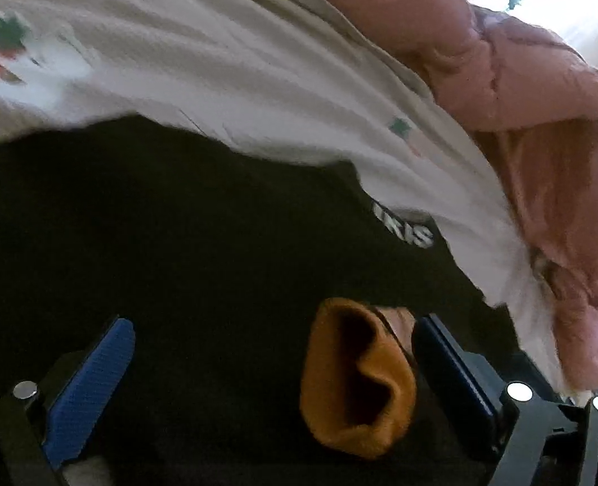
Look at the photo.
**Question:** Guess how far the pale strawberry-print sheet near column 131, row 35 is from the lens. (Unit: millimetres) No need to be exact. Number only.
**Answer:** 182

**Question:** Is the spot at pixel column 240, row 167 farther from the camera than the pink quilted duvet near column 439, row 7, or is it the other way around?
**Answer:** pink quilted duvet near column 439, row 7

**Question:** Which is the more faraway one, the spot at pixel column 502, row 63 or the spot at pixel column 232, row 295?
**Answer:** spot at pixel column 502, row 63

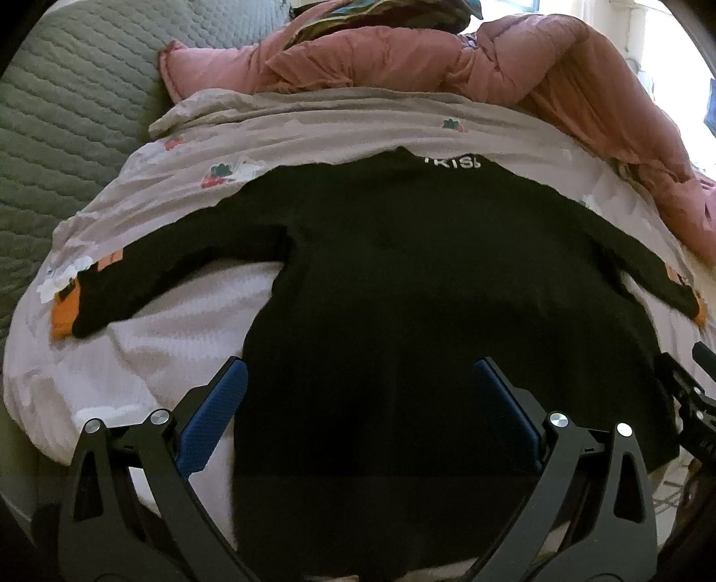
**Question:** Guess how far the pale printed sheet near column 187, row 340 is from the lens. (Unit: millimetres) No need to be exact. Number only.
**Answer:** 175

**Question:** Is the crumpled pink quilt near column 493, row 68 farther from the camera than the spot at pixel column 219, row 323, or is it the other way around?
**Answer:** crumpled pink quilt near column 493, row 68

**Question:** Which is the more faraway one, the spot at pixel column 378, row 494 or the spot at pixel column 519, row 381?
**Answer:** spot at pixel column 519, row 381

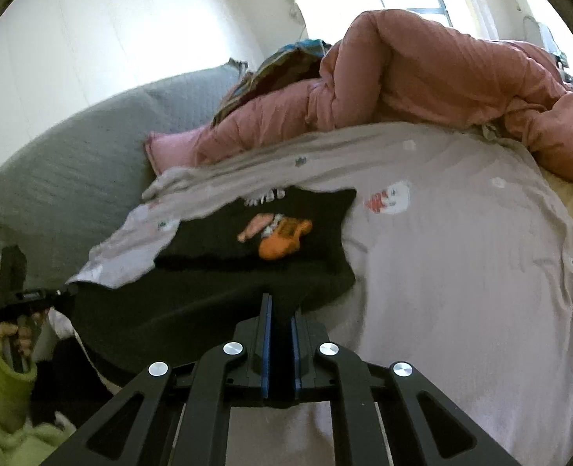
**Question:** Guess how far the spot at pixel column 229, row 356 is from the lens. (Unit: millimetres) No need to be exact. Number only.
**Answer:** 70

**Question:** Is the spot at pixel column 404, row 139 farther from the camera than the spot at pixel column 312, row 379, or is it the other way around?
**Answer:** spot at pixel column 404, row 139

**Question:** Which is the more faraway one, the spot at pixel column 149, row 83 or the spot at pixel column 124, row 149?
**Answer:** spot at pixel column 149, row 83

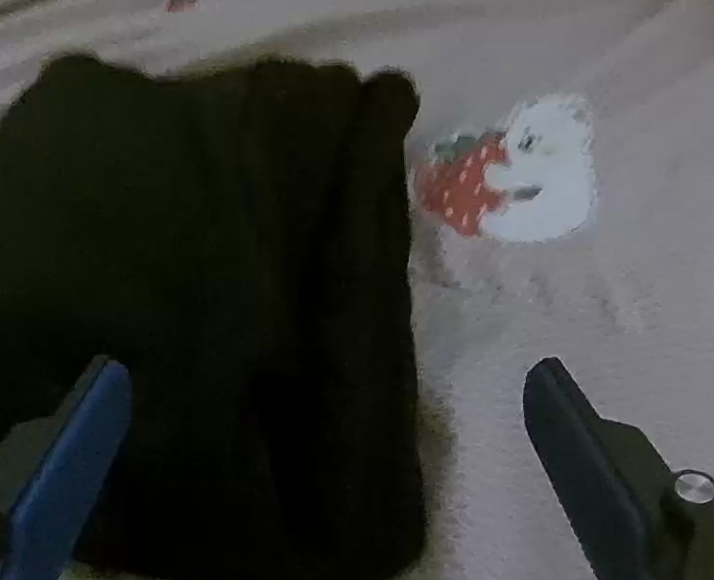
**Question:** Guess how far the spot at pixel column 289, row 162 is from the lens. (Unit: millimetres) No need to be exact. Number only.
**Answer:** 203

**Question:** Is the spot at pixel column 470, row 274 farther from the camera than the spot at pixel column 245, row 280, or is it the other way around?
**Answer:** spot at pixel column 470, row 274

**Question:** Which is the more faraway one, the spot at pixel column 671, row 476 or the spot at pixel column 568, row 561?
**Answer:** spot at pixel column 568, row 561

